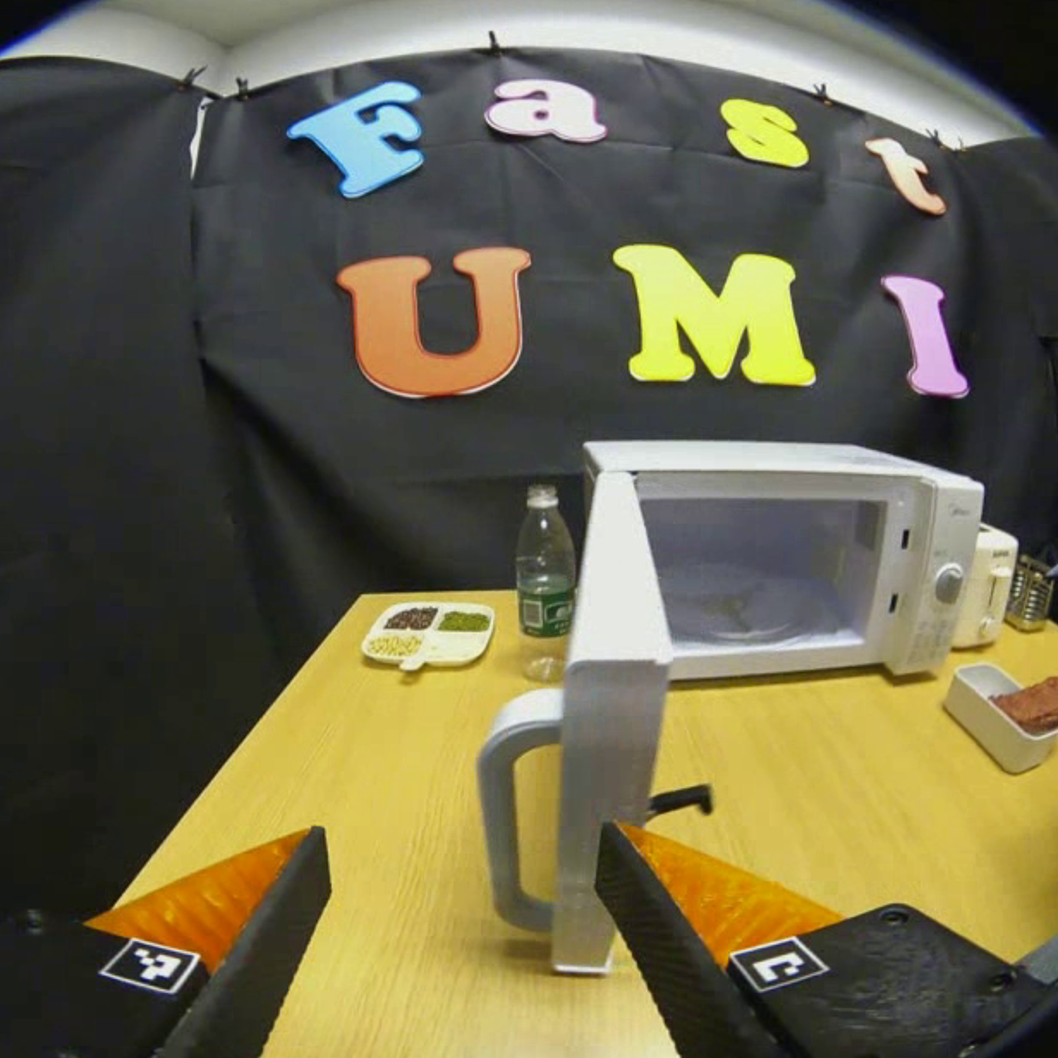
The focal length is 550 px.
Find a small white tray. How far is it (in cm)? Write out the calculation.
Location: (392, 646)
Edges: (364, 636), (492, 636)
Apparent span = 492 − 364 = 128 px
Real span ≈ 15.0 cm
Distance = focal length × real span / apparent span = 550 × 15.0 / 128 = 64.5 cm
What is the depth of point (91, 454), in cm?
60.0
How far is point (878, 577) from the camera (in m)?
0.436
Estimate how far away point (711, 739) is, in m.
0.425
